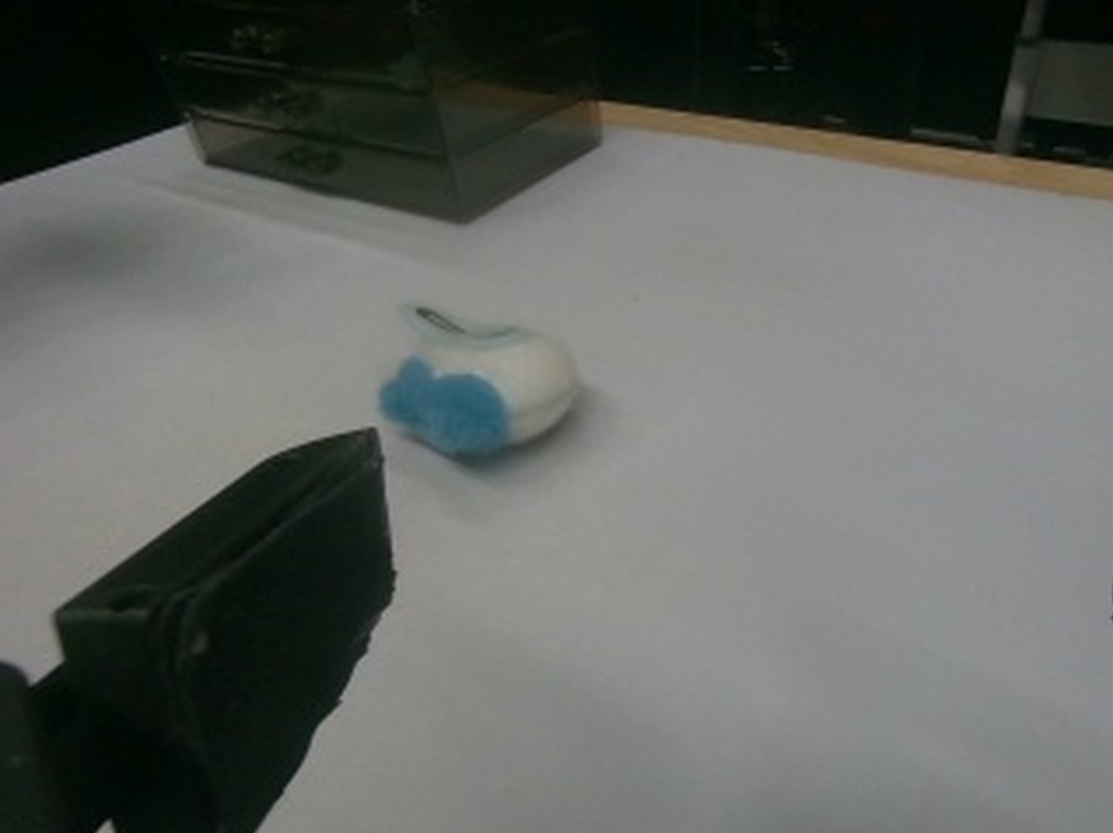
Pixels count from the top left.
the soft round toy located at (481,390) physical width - 2 inches
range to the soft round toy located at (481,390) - 9 inches
